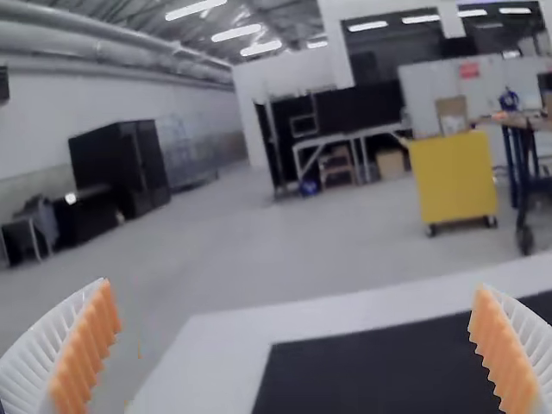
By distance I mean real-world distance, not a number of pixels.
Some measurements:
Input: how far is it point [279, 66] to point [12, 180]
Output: 5.33 m.
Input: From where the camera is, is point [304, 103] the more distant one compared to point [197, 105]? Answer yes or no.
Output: No.
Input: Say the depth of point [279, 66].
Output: 8.63 m.
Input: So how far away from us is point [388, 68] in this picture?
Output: 7.59 m.
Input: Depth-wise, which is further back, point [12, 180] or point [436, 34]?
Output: Point [436, 34].
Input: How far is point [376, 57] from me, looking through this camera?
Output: 7.60 m.
